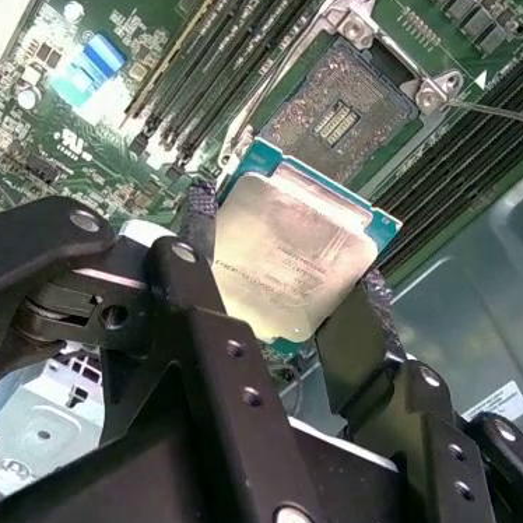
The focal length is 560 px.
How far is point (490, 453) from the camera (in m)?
0.107
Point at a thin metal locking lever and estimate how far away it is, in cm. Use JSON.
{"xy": [516, 115], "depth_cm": 25.3}
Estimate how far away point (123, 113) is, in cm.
26.1
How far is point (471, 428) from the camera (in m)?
0.113
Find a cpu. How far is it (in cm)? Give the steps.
Location: (305, 245)
Opposite edges: (217, 210), (348, 291)
Apparent size = sqrt((348 - 217)**2 + (291 - 210)**2) = 154 px
True size ~ 4.2 cm
Distance from the camera = focal length * true size / apparent size = 560 * 4.2 / 154 = 15.3 cm
